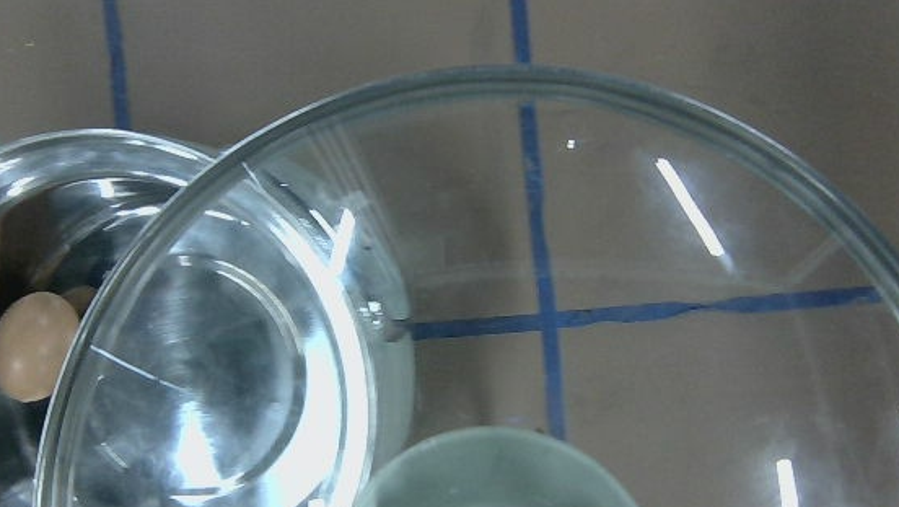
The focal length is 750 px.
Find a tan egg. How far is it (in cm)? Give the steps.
Position in the image: (33, 333)
Edge pixels: (9, 394), (50, 293)
Size in the image = sqrt((50 - 9)^2 + (394 - 293)^2) = 109 px
True size ≈ 5.5 cm
Distance = focal length * true size / size in the image = 750 * 5.5 / 109 = 37.8 cm
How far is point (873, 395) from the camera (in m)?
0.42
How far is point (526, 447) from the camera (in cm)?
16.3
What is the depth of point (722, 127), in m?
0.19
